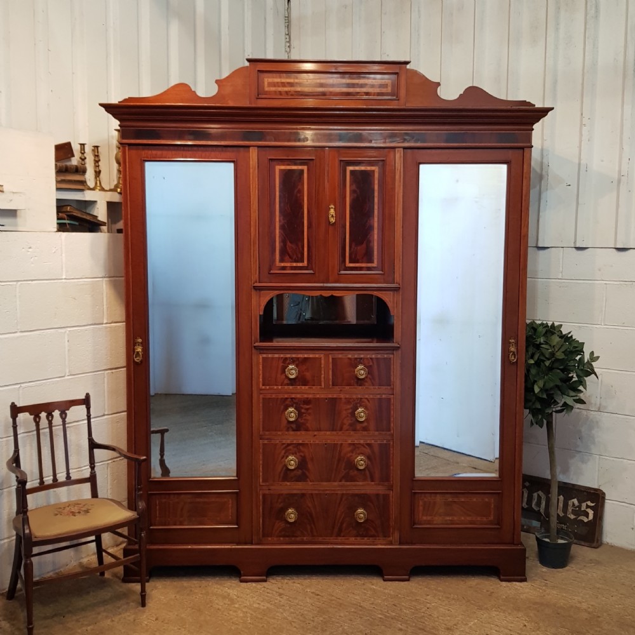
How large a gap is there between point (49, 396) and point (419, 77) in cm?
217

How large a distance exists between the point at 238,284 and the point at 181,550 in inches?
47.9

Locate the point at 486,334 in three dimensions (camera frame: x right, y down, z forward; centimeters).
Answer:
(75, 7, 303)

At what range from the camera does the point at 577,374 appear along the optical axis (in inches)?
122

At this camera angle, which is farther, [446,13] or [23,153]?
[446,13]

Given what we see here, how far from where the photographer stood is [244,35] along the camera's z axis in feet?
13.1

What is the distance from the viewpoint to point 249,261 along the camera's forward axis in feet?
9.72

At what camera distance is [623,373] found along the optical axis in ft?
11.1

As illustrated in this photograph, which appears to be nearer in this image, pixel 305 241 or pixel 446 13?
pixel 305 241

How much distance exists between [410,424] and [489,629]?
2.87 feet

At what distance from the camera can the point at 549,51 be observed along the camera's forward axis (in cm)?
345

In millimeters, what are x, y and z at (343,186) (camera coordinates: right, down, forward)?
(114, -565, 2941)

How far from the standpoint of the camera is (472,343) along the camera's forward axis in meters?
3.04

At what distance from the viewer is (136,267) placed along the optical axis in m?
2.94

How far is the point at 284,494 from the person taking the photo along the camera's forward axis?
10.0 feet

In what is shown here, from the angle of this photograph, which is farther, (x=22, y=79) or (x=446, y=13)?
(x=446, y=13)

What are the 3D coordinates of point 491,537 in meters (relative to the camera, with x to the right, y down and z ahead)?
(0.79, 0.99, 3.09)

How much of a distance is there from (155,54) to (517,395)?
2.49m

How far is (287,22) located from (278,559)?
308 cm

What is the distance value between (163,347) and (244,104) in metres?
1.11

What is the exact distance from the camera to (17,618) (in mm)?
2727
